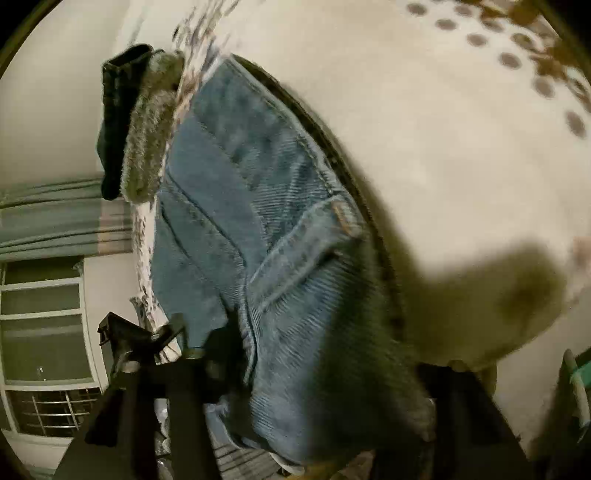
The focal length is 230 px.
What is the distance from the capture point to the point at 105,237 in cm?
136.8

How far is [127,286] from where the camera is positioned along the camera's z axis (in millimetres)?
1423

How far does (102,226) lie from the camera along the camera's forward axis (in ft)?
4.524
